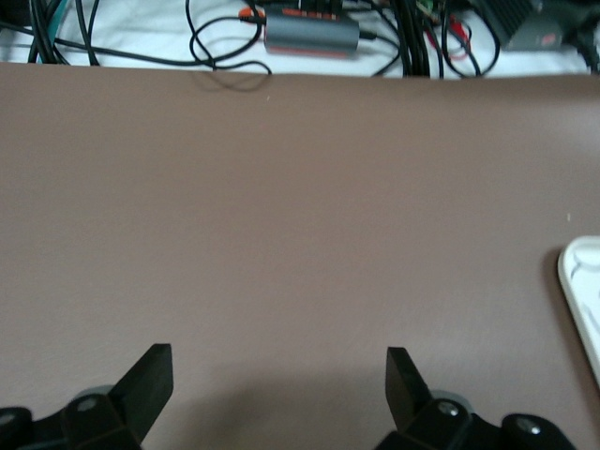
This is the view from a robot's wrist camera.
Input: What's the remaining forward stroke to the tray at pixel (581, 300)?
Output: 0.125m.
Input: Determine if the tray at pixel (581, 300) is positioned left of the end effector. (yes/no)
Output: No.
